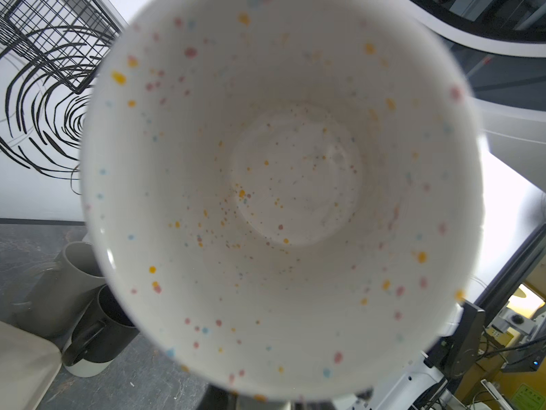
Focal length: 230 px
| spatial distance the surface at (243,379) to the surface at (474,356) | 0.502 metres |
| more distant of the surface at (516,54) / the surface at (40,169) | The surface at (516,54) |
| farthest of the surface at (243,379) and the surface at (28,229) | The surface at (28,229) |
